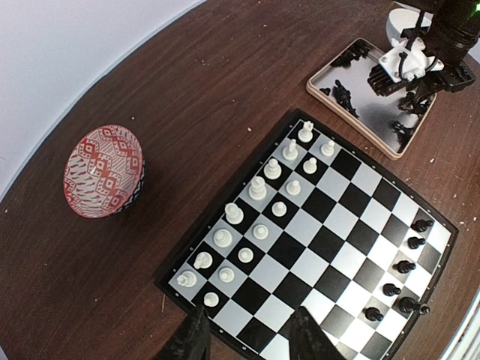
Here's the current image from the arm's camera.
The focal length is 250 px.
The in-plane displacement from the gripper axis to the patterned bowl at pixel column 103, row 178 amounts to 20 cm to the left and 3 cm down.
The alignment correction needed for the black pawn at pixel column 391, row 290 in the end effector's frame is 16 cm to the right and 12 cm down.
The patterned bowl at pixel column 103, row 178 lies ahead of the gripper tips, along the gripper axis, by 22 cm.
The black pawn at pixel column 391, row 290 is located 22 cm from the end effector's fingertips.
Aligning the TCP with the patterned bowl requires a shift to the left.
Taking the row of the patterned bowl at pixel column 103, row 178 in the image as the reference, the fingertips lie below it.
